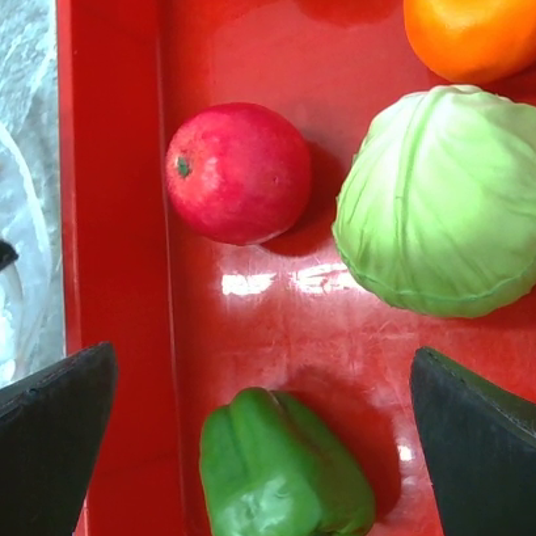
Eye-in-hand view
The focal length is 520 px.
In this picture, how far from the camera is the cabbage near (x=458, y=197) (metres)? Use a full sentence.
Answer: From where the picture was taken, the cabbage near (x=458, y=197) is about 0.189 metres away.
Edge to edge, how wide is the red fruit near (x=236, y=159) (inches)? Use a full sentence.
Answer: Side to side, the width of the red fruit near (x=236, y=159) is about 3.1 inches.
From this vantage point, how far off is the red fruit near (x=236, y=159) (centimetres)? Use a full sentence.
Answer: From the viewpoint of this photo, the red fruit near (x=236, y=159) is 25.3 centimetres away.
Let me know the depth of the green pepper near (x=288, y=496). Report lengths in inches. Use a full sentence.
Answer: The camera is separated from the green pepper near (x=288, y=496) by 9.0 inches.
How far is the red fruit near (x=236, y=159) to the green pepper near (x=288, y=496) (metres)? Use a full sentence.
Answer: Measured in 3D, the distance from the red fruit near (x=236, y=159) to the green pepper near (x=288, y=496) is 0.160 metres.
